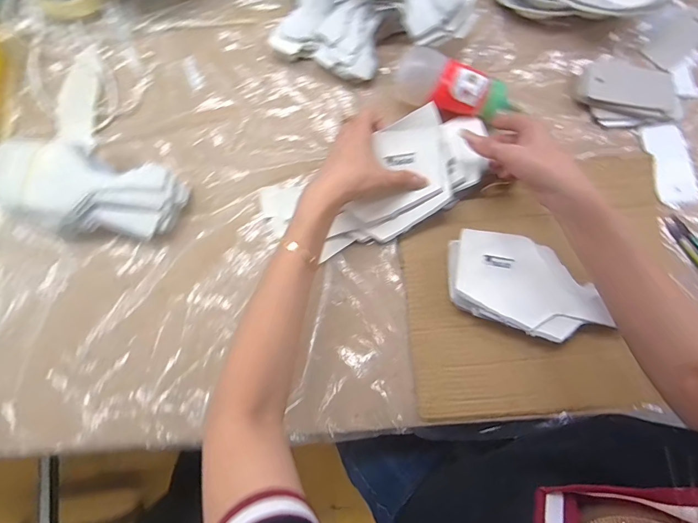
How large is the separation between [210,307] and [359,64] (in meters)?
0.35

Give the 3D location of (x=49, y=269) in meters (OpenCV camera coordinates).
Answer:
(-0.354, 0.010, 0.505)

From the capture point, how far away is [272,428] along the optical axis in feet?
1.07

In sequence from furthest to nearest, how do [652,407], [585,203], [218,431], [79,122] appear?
[79,122], [652,407], [585,203], [218,431]

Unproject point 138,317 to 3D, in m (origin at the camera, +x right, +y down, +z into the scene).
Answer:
(-0.243, 0.066, 0.486)

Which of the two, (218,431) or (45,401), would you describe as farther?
(45,401)

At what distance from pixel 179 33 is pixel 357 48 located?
0.24 metres

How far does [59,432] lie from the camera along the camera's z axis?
46.0 centimetres

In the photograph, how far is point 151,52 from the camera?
542 millimetres

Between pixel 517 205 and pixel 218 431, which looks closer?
pixel 218 431

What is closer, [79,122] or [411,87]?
[411,87]

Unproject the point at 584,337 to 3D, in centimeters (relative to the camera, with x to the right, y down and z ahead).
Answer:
(26.5, 8.5, 42.6)

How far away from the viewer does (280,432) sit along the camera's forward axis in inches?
13.06

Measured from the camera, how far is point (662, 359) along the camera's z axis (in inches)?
13.49

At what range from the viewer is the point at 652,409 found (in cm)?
41.1

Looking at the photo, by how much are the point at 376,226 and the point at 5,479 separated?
3.993 feet

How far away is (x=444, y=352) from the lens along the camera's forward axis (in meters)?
0.45

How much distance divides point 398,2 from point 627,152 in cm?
32.9

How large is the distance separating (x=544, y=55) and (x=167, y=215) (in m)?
0.52

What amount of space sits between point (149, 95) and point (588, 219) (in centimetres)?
54.3

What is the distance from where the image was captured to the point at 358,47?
0.49m

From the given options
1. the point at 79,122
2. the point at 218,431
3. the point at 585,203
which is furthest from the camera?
the point at 79,122

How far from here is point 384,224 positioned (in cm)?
46.4
